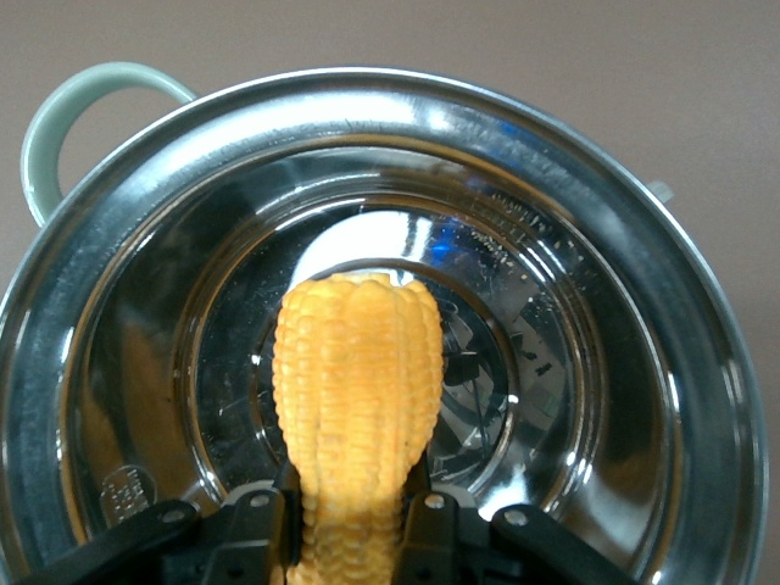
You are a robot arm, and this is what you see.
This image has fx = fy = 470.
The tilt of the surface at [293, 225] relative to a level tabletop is 61°.
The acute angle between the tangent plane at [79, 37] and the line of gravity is 90°.
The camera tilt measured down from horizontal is 83°.
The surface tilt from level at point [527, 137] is 41°.
